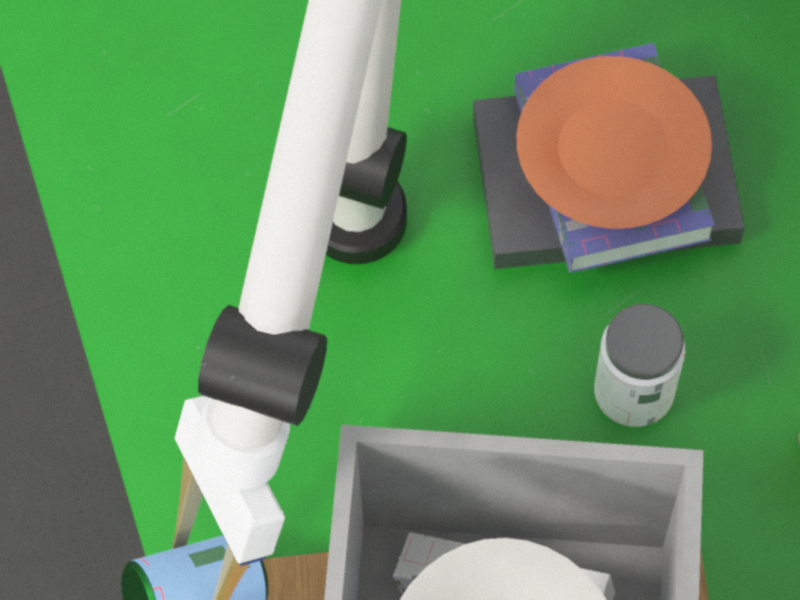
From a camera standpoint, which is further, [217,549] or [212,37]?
[212,37]

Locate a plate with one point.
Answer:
(614, 142)

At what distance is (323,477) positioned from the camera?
218.9 cm

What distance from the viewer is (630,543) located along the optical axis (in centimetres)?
215.0

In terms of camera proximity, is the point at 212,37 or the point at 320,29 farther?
the point at 212,37

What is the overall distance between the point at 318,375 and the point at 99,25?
67.5 centimetres

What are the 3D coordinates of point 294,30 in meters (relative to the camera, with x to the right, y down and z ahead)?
(-0.106, -0.270, 2.383)

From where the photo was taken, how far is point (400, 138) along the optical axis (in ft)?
7.057

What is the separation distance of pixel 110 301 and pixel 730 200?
0.598m

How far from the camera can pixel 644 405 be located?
84.67 inches

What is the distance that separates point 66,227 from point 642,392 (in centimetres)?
58.7

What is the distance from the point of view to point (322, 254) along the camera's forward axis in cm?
183.8

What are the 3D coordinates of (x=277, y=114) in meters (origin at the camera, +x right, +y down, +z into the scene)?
(-0.121, -0.183, 2.345)

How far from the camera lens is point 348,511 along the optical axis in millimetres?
1942

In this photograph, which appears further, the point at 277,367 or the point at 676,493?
the point at 676,493

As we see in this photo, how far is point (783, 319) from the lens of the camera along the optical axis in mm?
2248

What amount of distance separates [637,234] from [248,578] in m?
0.491

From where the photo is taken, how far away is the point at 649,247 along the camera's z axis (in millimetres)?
2228
